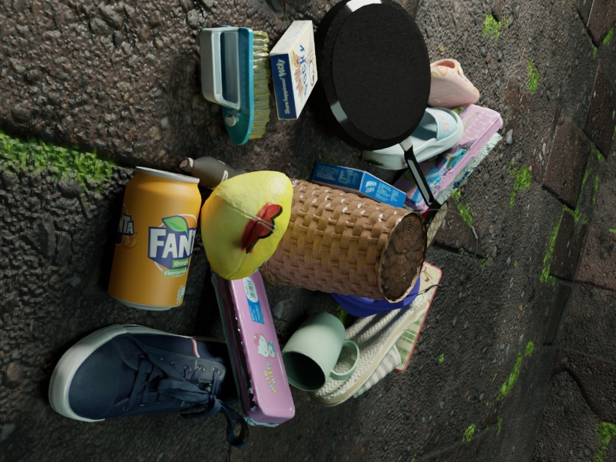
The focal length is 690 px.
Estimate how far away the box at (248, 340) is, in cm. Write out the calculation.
Edges: (235, 279), (273, 426)
True size across the line of sight ≈ 18.8 cm
Size in pixels = √((273 - 235)² + (426 - 279)²) = 152 px
Distance from the camera = focal length · true size / size in pixels = 690 · 18.8 / 152 = 85.3 cm
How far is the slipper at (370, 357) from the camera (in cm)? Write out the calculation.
Edges: (309, 395), (431, 301)
True size across the line of sight ≈ 25.0 cm
Size in pixels = √((431 - 309)² + (395 - 301)²) = 154 px
Distance from the camera = focal length · true size / size in pixels = 690 · 25.0 / 154 = 112.0 cm
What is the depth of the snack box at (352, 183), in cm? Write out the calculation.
Edges: (313, 169), (405, 197)
True size across the line of sight ≈ 14.9 cm
Size in pixels = √((405 - 313)² + (197 - 169)²) = 96 px
Distance from the camera = focal length · true size / size in pixels = 690 · 14.9 / 96 = 107.1 cm
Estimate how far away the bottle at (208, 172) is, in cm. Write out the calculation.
Edges: (179, 164), (245, 172)
True size across the line of sight ≈ 7.9 cm
Size in pixels = √((245 - 179)² + (172 - 164)²) = 66 px
Distance from the camera = focal length · true size / size in pixels = 690 · 7.9 / 66 = 82.6 cm
